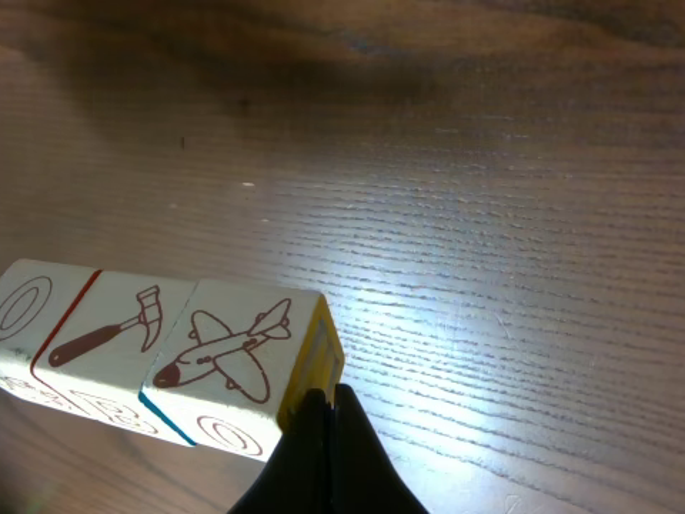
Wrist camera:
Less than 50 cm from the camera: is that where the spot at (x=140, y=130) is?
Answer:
Yes
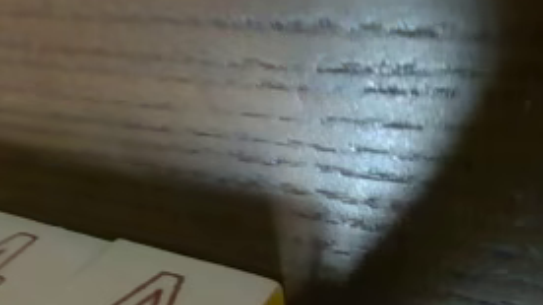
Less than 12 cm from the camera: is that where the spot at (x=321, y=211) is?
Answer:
Yes
